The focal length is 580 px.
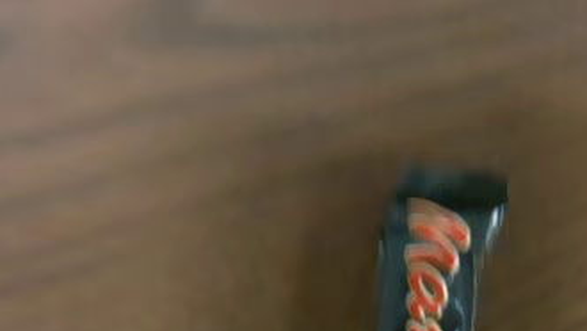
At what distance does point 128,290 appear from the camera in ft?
0.57

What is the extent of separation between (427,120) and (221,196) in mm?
68

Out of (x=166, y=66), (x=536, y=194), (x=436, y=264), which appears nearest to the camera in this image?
(x=436, y=264)

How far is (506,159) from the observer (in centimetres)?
16.7

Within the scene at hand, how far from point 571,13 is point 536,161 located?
55mm

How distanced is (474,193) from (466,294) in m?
0.03

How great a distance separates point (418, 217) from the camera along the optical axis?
0.14 meters

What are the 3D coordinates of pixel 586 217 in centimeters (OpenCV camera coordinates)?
(8.4, 1.5, 15.5)

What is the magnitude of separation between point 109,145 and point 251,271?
6.6 centimetres

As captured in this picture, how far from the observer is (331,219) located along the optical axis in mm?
170

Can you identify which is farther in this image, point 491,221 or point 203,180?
point 203,180

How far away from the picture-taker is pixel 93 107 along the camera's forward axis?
204 millimetres

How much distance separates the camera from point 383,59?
0.19 meters

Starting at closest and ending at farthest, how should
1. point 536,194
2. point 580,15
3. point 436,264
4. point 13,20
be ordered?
point 436,264, point 536,194, point 580,15, point 13,20

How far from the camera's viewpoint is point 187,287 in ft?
0.56

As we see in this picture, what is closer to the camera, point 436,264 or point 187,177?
point 436,264

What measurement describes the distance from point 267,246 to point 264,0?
0.290ft

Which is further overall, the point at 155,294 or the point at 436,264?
the point at 155,294

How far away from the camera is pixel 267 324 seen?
16.2 centimetres

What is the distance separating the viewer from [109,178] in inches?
7.55

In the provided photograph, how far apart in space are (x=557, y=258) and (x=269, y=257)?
0.08 meters

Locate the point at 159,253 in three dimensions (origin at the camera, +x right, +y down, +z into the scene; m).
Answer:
(-0.040, 0.027, 0.178)

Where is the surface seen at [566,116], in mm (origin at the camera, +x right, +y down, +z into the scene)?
(83, -15, 169)
